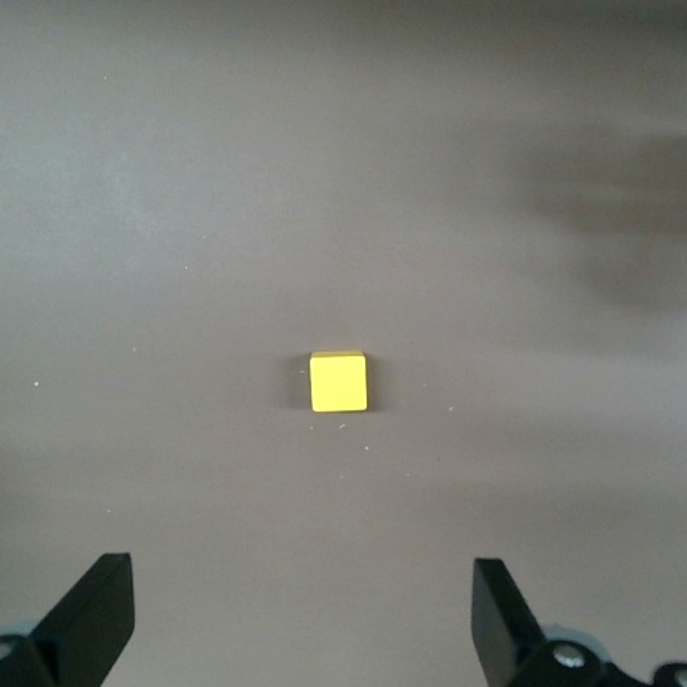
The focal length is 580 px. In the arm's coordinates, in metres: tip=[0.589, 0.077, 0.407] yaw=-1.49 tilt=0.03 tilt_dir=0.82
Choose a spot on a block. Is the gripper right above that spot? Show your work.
Block: at (339, 382)
Where the gripper would land: (338, 388)
Gap right in the image ≈ 0.000 m
Gap up in the image ≈ 0.006 m
Image right, in the arm's axes = (cos(yaw), sin(yaw)) = (cos(-1.49), sin(-1.49)) = (0.081, -0.997)
Image up, in the arm's axes = (-sin(yaw), cos(yaw)) = (0.997, 0.081)
Move = gap right × image right + gap up × image up = 0.000 × (0.081, -0.997) + 0.006 × (0.997, 0.081) = (0.006, 0.000) m
Target = tip + move = (0.589, 0.077) + (0.006, 0.000) = (0.595, 0.077) m
Distance to move = √(0.006² + 0.000²) = 0.006 m
Lined up (within 0.02 m)? 0.006 < 0.02, so yes
